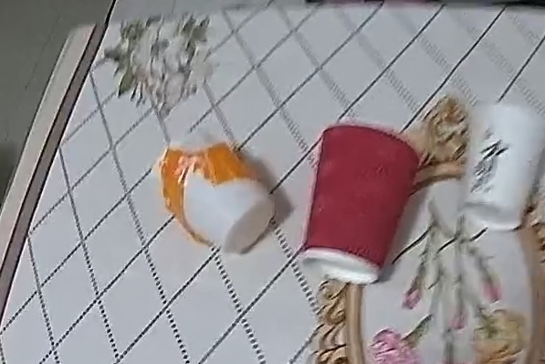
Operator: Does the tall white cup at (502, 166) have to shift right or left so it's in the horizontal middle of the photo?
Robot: Left.
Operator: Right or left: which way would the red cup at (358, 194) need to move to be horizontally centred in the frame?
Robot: Left.
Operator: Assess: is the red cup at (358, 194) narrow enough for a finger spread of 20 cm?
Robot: Yes.
